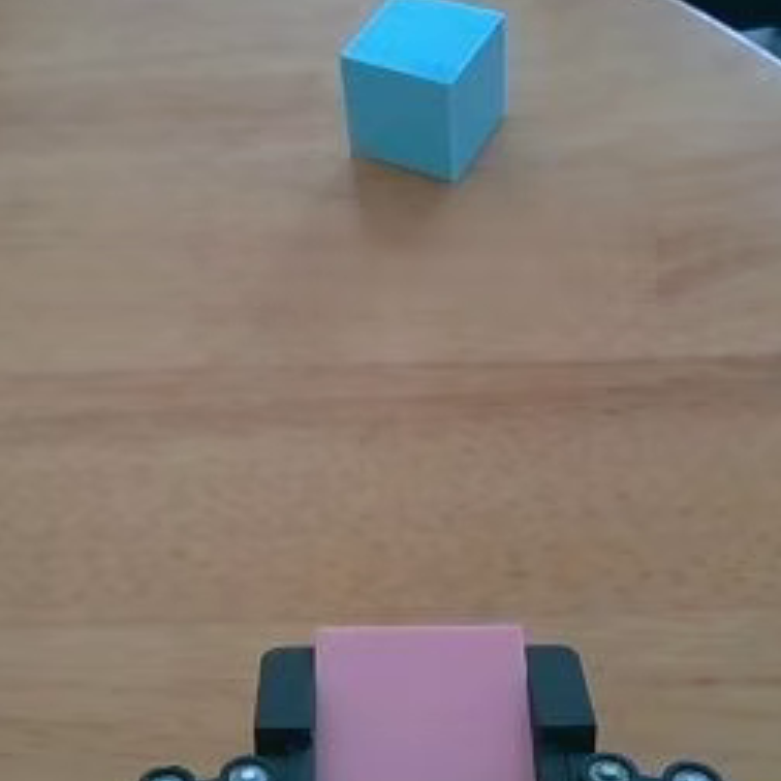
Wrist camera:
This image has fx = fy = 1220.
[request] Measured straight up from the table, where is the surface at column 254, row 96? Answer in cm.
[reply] 0
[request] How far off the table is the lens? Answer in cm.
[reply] 21
